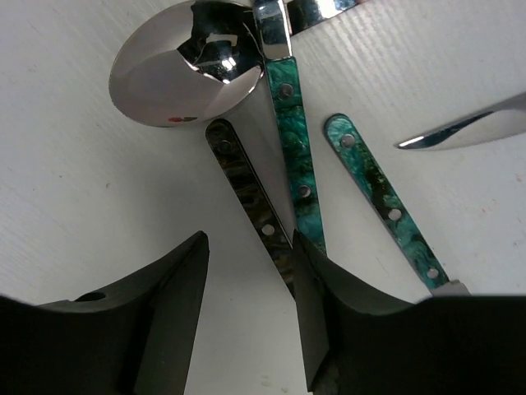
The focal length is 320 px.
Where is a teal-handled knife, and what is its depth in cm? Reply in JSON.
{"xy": [302, 193], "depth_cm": 15.3}
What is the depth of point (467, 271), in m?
0.184
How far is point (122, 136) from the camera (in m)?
0.150
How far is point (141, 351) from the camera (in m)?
0.067
